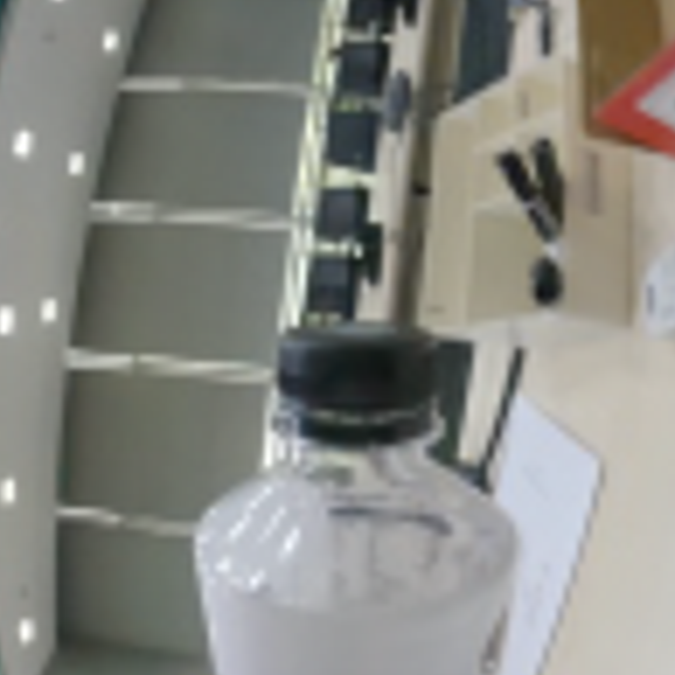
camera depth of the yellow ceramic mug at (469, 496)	yellow ceramic mug not found
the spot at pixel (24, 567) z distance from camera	416 cm
